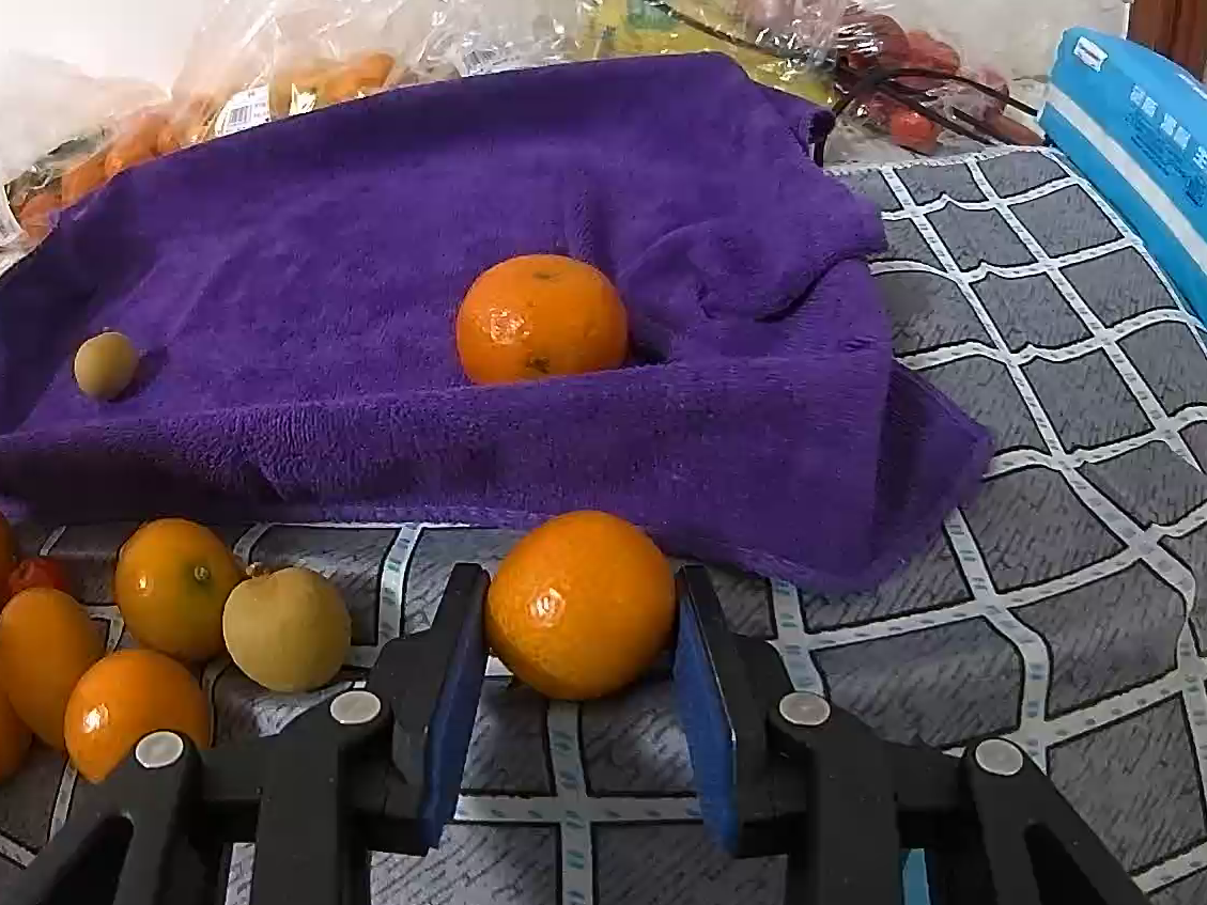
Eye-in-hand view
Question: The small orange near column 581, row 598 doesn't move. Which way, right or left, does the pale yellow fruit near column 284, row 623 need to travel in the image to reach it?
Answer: Right.

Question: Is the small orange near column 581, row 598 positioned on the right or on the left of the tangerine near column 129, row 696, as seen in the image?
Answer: Right.

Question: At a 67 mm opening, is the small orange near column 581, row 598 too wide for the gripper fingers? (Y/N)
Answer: N.

